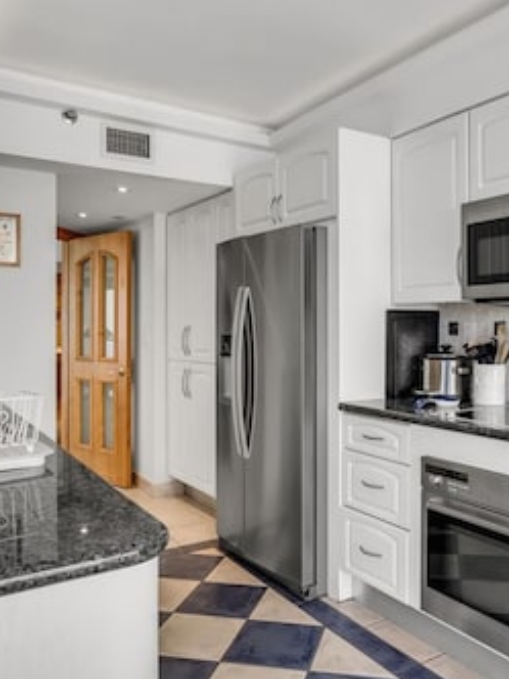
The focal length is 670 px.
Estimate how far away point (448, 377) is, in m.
2.99
